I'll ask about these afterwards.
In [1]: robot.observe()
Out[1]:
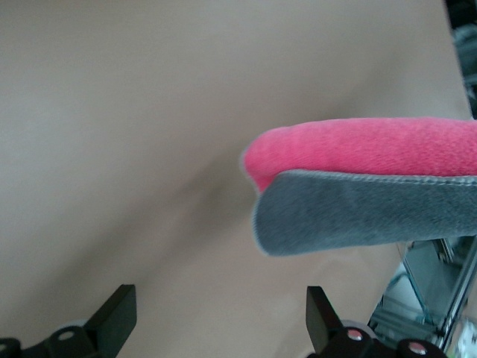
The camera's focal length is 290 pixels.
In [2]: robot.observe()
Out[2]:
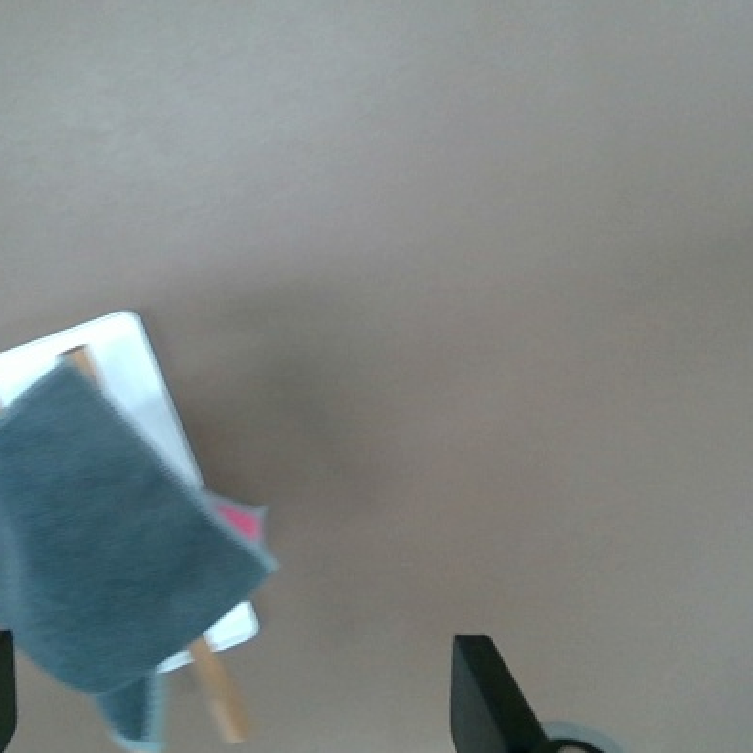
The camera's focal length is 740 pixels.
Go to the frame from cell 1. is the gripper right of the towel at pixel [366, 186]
no
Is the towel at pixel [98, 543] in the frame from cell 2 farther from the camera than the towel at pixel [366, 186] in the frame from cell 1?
yes
